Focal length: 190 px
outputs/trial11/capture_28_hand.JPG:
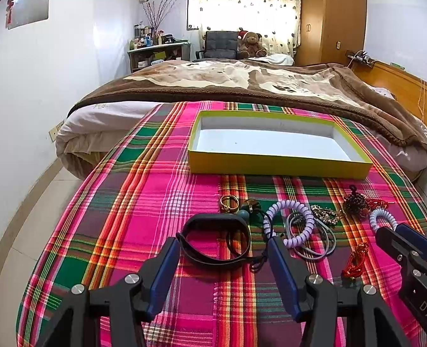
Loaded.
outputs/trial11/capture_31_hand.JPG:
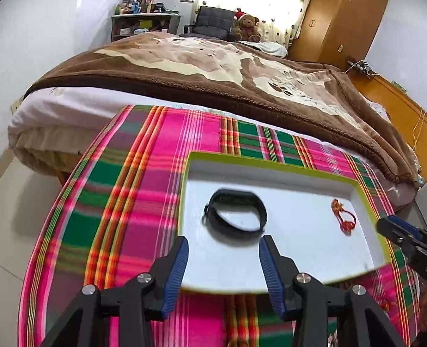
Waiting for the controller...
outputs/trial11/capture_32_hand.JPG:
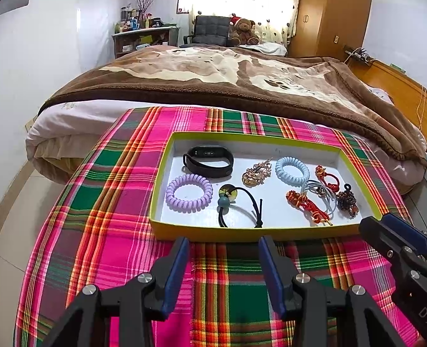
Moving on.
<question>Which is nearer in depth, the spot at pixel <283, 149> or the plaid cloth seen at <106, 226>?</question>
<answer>The plaid cloth seen at <106, 226></answer>
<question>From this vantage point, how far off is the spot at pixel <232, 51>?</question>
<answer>138.3 cm</answer>
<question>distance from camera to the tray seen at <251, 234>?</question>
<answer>16.9 cm</answer>
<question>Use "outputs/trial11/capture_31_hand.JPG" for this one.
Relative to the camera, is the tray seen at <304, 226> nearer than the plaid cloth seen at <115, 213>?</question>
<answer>No</answer>
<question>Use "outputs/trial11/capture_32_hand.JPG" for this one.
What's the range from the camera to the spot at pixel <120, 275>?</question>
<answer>14.8 cm</answer>
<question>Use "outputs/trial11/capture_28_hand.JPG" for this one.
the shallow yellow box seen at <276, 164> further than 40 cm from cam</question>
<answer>No</answer>
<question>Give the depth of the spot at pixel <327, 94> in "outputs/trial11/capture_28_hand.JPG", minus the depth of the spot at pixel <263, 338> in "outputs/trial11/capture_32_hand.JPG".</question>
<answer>85.8 cm</answer>
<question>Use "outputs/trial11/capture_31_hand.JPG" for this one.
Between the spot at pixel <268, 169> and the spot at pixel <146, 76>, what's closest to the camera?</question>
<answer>The spot at pixel <268, 169></answer>
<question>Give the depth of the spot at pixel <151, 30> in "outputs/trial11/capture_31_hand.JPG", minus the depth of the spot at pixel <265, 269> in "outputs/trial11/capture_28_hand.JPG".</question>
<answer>157.2 cm</answer>
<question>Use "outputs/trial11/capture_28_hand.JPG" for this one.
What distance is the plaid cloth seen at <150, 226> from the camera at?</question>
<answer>18.8 cm</answer>
